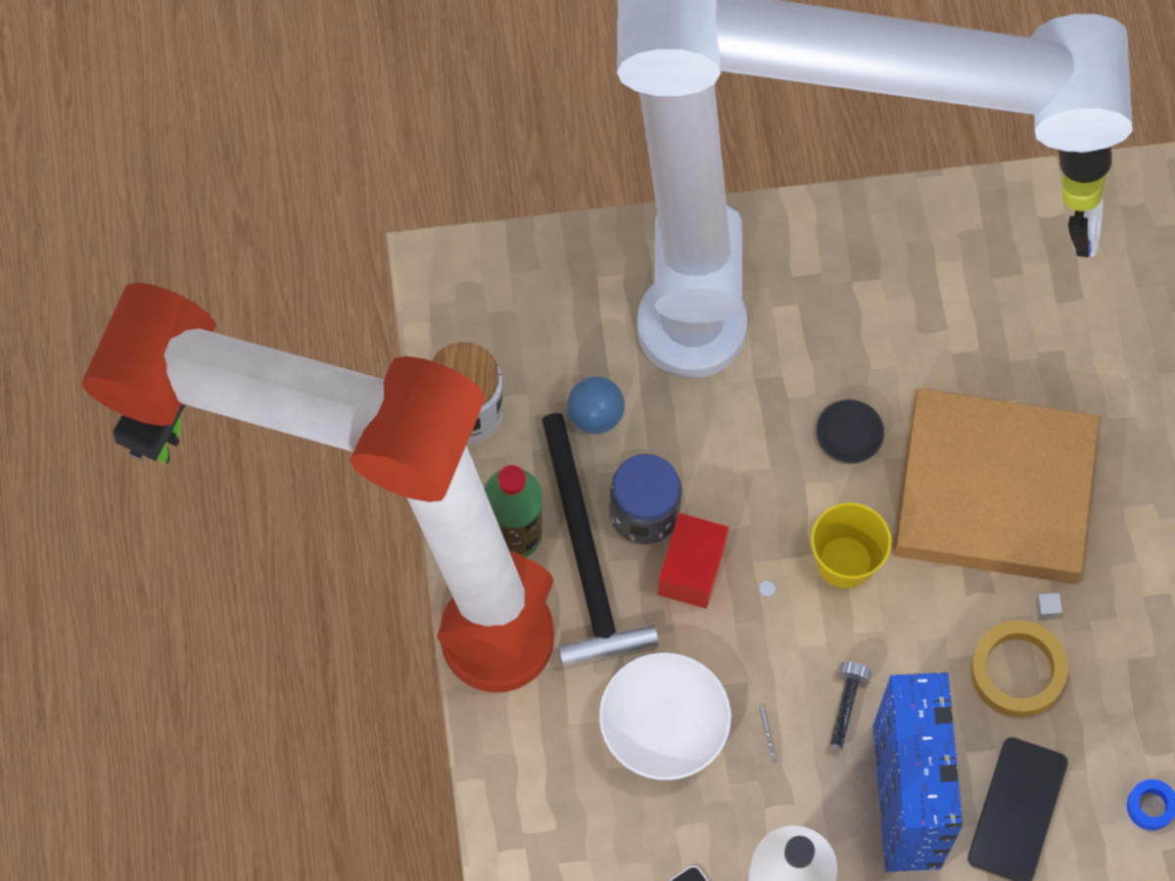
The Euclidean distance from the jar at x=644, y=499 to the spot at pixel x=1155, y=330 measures sixty-six centimetres.
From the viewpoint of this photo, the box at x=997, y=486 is three hundred fifty-six centimetres away.
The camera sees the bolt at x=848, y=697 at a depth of three hundred forty-nine centimetres.
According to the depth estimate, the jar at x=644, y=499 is three hundred forty-nine centimetres from the camera.
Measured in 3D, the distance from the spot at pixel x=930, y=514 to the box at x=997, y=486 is eight centimetres.
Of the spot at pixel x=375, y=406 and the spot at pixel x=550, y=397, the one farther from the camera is the spot at pixel x=550, y=397.
